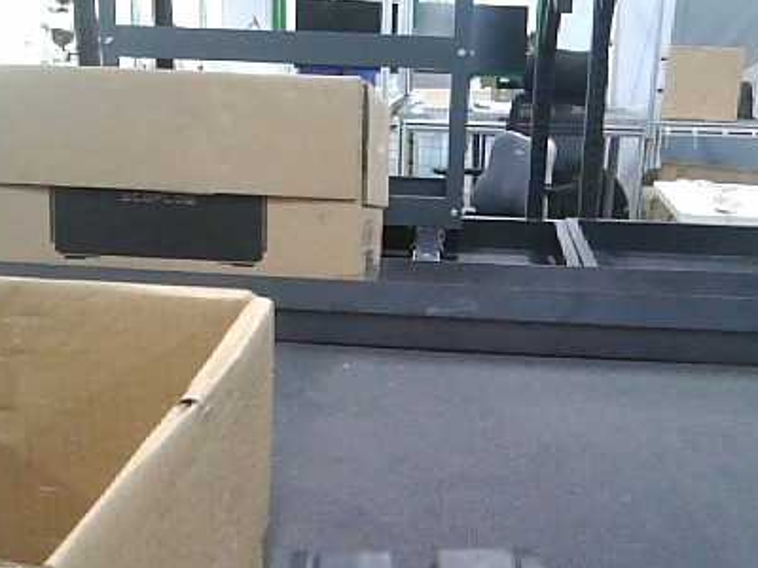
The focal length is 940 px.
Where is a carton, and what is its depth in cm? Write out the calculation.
Pixel: (107, 165)
Edges: (159, 267), (168, 71)
Size in the image = √((168 - 159)² + (267 - 71)²) = 196 px
Actual size ≈ 22.0 cm
Distance = focal length × actual size / size in the image = 940 × 22.0 / 196 = 105.5 cm
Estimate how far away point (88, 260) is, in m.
1.108
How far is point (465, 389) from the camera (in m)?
0.952
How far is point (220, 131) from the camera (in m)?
1.008
